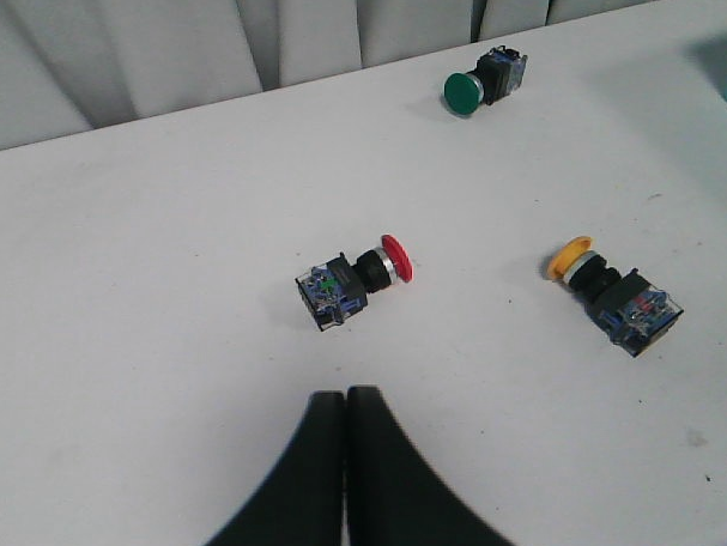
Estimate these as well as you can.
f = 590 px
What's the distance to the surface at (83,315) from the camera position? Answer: 41.4 centimetres or so.
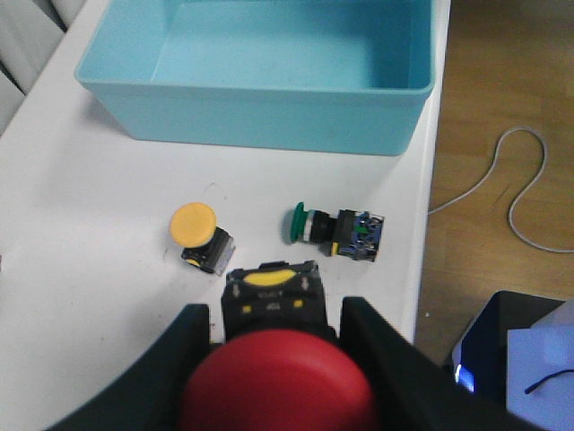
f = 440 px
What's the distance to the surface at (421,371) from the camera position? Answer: 7.2 centimetres or so.
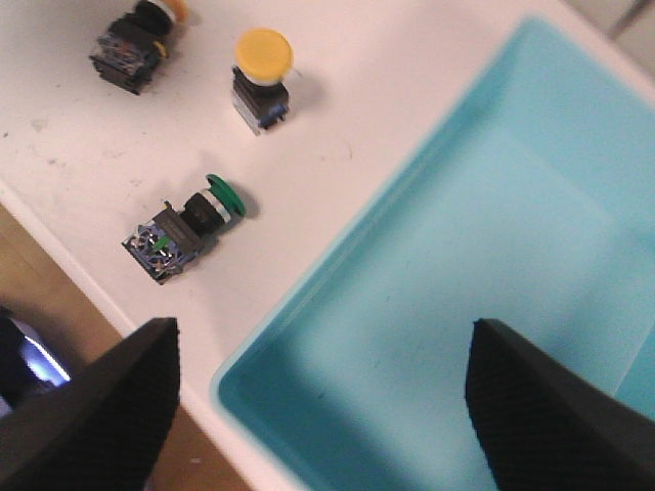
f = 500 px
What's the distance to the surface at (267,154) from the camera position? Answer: 38.1 centimetres or so.
